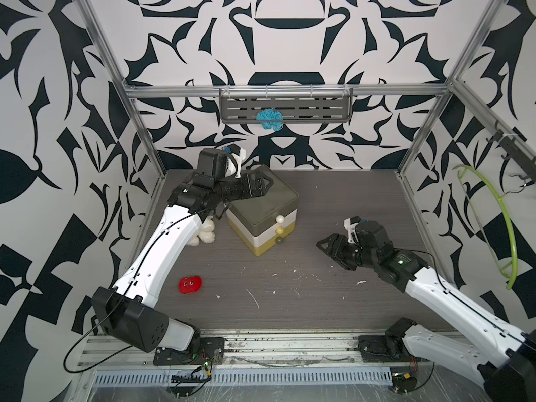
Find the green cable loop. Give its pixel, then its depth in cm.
(457, 169), 88.6 cm
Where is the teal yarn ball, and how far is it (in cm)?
(270, 118), 93.1 cm
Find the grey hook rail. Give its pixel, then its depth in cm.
(512, 146), 66.0 cm
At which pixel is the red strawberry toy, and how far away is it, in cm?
(190, 283), 84.7 cm
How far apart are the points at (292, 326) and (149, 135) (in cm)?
95.2
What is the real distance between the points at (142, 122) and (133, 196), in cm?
30.9
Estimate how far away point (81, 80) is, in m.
0.752
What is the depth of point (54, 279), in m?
0.661
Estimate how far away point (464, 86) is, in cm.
87.7
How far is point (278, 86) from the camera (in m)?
0.939
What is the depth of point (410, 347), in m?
0.625
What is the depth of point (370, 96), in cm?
99.1
